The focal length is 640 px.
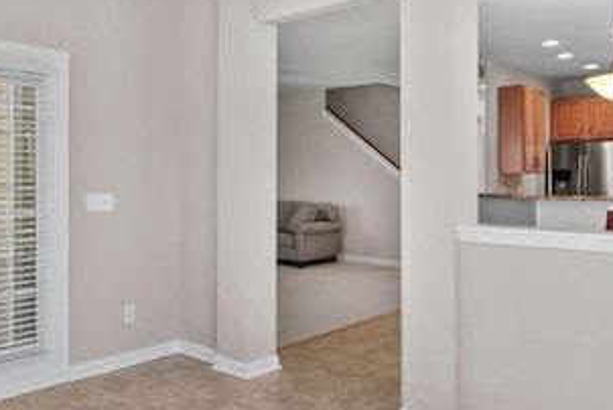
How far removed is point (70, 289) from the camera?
3936 millimetres

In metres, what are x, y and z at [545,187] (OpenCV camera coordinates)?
(3.17, -0.26, 8.94)

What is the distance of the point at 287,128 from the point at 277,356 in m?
5.79

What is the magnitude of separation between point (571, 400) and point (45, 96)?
3.22 meters

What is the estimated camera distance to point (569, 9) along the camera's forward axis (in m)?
5.28

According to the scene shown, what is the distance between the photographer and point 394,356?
466 centimetres

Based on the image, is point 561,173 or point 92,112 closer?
point 92,112

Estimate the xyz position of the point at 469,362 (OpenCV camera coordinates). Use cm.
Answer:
(78, 76, 326)

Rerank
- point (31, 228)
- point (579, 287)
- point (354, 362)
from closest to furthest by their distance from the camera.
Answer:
point (579, 287) < point (31, 228) < point (354, 362)

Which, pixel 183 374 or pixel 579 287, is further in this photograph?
pixel 183 374

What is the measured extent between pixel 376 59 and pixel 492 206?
2083 mm

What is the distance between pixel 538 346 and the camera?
3066 millimetres

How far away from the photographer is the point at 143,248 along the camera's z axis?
4393mm

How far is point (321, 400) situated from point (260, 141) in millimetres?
1647

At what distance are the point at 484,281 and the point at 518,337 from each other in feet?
0.96

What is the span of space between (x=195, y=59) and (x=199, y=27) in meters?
0.23

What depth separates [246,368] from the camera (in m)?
4.16

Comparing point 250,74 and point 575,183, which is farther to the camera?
point 575,183

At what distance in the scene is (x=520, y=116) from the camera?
758 centimetres

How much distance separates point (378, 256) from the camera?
8.96 meters

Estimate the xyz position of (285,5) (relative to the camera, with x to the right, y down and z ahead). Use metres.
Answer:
(-0.14, -1.26, 3.95)

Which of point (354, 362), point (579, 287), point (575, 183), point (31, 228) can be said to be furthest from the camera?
point (575, 183)

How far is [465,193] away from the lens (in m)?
3.25
